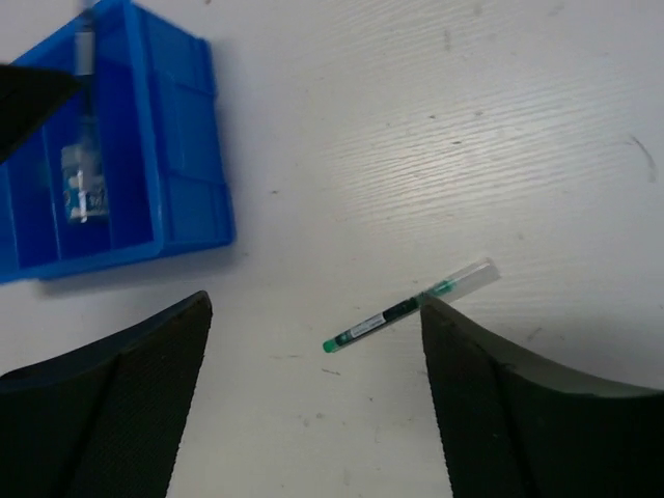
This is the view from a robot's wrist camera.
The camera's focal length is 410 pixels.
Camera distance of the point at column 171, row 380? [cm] 11 cm
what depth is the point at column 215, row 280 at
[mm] 378 mm
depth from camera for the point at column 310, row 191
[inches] 13 in
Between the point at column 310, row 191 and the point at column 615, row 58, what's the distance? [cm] 21 cm
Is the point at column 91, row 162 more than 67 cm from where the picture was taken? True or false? false
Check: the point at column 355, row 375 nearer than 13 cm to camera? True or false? false
